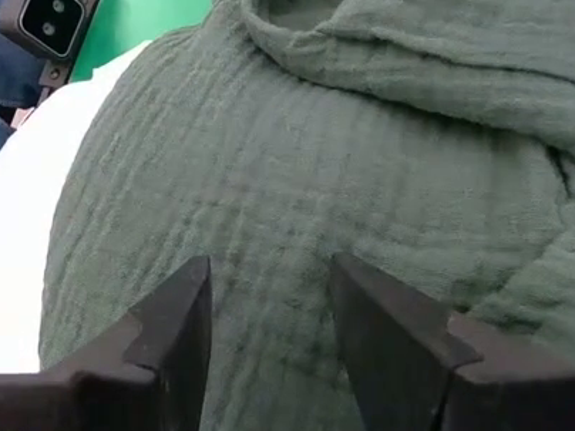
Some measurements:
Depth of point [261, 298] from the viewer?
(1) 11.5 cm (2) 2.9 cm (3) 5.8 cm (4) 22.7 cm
1

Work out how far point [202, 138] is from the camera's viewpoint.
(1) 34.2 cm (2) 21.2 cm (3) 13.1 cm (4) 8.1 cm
3

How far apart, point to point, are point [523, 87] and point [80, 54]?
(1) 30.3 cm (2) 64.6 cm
1

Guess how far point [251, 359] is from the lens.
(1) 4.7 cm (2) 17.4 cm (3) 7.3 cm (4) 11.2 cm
4

